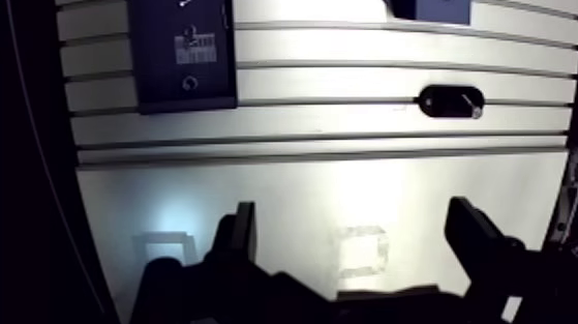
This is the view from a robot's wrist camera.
Query: What distance is the pale label seen at (190, 51) from the camera at in inches? Round it.
Result: ~18 inches
Query: distance camera the dark blue shallow tray seen at (157, 28)
In inches, please. Round it.
Result: ~18 inches
Query: how far away is pixel (351, 18) from the camera in this shot
In inches, please. Round it.
Result: ~19 inches
Query: At what distance from the camera does pixel (249, 33) appear in inches? Round it.
Result: ~19 inches
Query: Tell me which of pixel (171, 109) and pixel (225, 204) sits nearer to the lens.
Result: pixel (171, 109)
